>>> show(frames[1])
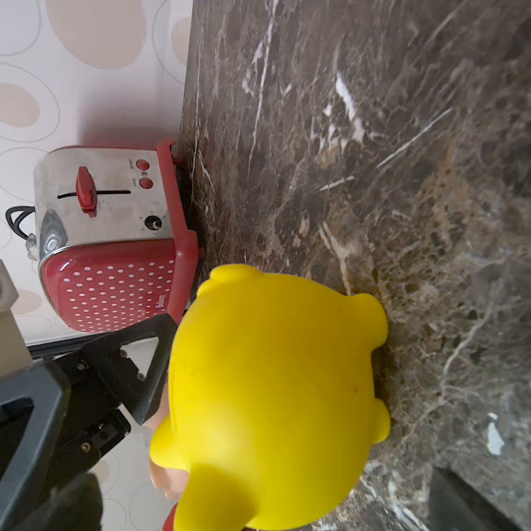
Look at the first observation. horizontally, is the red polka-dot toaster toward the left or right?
left
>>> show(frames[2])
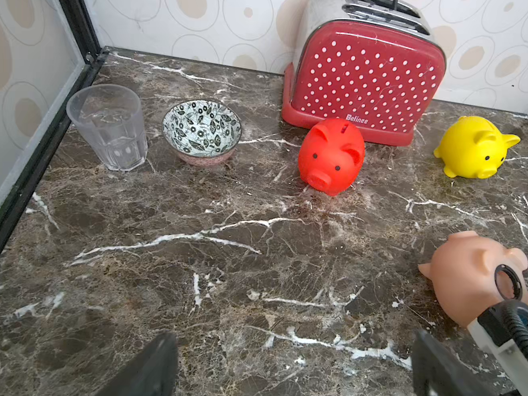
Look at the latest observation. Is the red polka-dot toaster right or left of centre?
right
